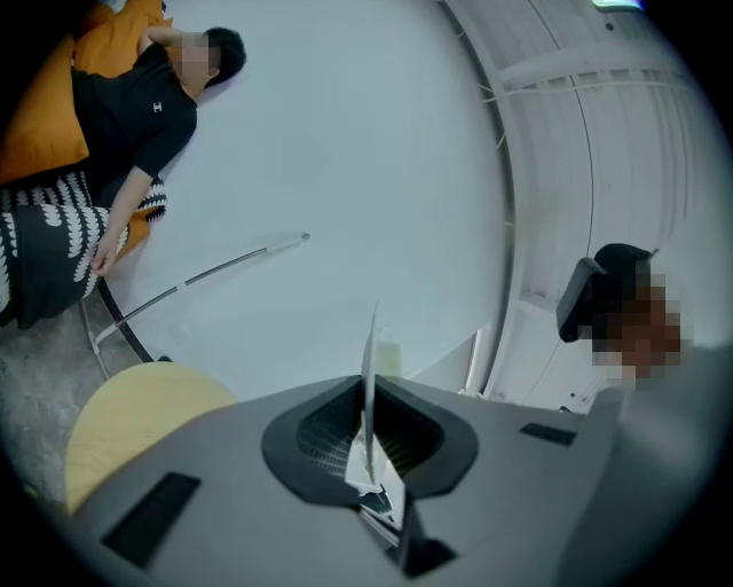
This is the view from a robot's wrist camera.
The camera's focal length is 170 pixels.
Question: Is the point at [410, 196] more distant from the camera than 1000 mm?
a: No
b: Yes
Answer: a

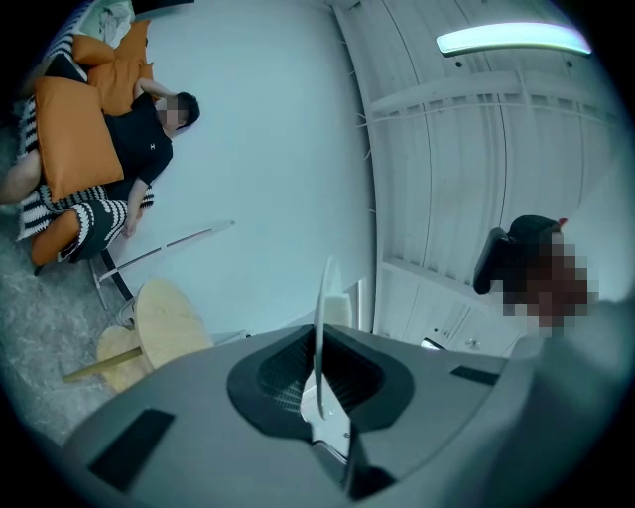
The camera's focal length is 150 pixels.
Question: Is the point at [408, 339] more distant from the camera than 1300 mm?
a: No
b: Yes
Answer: b

